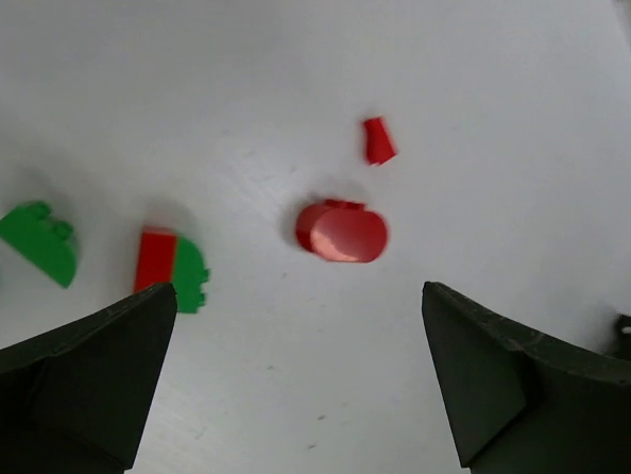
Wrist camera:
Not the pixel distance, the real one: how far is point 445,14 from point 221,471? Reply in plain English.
About 0.404 meters.
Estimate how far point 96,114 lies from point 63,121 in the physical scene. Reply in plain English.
Somewhere around 0.018 meters.
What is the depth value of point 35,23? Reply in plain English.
Close to 0.228 meters.
